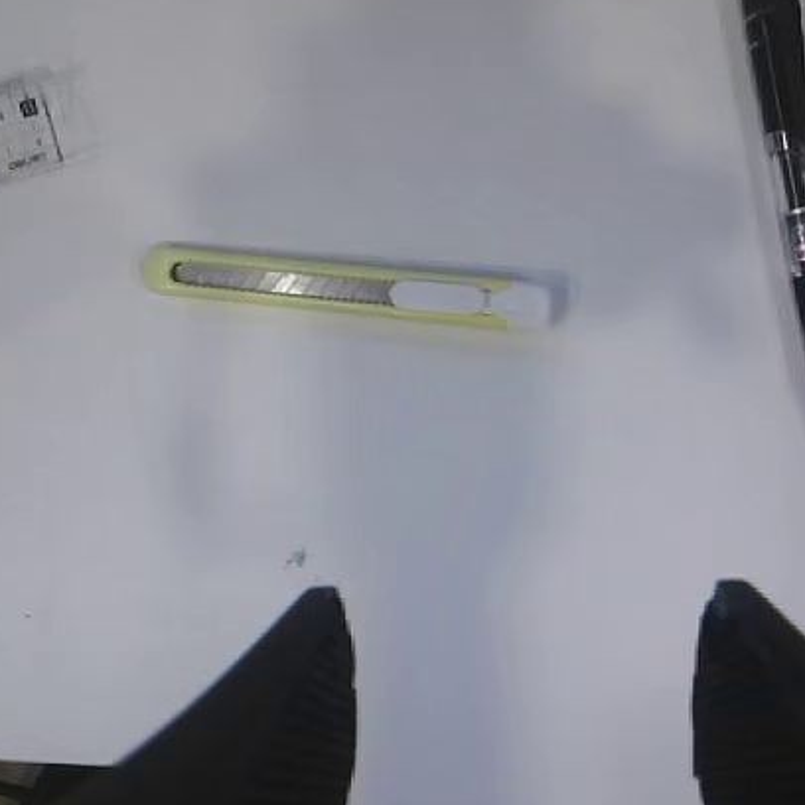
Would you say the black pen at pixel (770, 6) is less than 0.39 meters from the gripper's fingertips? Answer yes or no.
Yes
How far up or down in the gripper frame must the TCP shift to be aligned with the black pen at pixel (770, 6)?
0.063 meters up
